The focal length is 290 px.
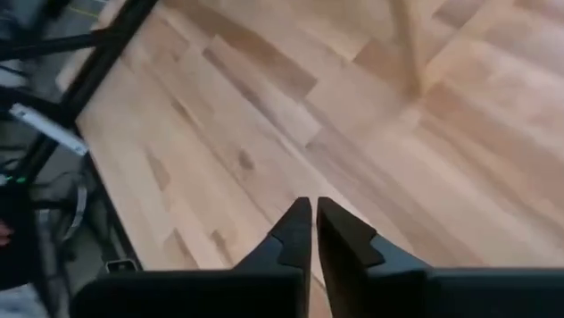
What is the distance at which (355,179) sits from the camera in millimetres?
337

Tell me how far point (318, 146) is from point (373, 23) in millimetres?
173

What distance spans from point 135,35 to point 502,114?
68.8 cm

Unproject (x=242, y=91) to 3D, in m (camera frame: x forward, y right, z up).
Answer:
(0.451, -0.061, 0.105)

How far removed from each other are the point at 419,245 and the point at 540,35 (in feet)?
0.784

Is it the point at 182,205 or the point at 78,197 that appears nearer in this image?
the point at 182,205

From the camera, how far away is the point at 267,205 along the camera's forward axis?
38.7cm

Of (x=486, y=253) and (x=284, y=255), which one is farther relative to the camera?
(x=486, y=253)

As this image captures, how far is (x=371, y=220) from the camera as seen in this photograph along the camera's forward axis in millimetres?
319

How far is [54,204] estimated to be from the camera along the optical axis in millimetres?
2128

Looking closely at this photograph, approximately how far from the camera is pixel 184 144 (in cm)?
48.8

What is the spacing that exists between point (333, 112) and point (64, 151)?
66.5 cm

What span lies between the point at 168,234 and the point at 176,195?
62 mm

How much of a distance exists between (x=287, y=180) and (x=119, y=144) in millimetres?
390

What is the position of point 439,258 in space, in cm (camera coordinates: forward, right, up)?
(28.1, 15.6, -9.8)

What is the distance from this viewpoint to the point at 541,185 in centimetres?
25.5

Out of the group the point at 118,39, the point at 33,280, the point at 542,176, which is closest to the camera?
the point at 542,176

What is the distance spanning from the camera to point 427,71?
0.322m

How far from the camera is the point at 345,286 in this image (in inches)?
2.72

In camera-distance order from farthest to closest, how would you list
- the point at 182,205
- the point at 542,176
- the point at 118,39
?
1. the point at 118,39
2. the point at 182,205
3. the point at 542,176

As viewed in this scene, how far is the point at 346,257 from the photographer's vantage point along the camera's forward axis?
0.068 meters

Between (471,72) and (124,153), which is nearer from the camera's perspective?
(471,72)

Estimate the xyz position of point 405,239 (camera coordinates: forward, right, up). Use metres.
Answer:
(0.299, 0.129, -0.084)
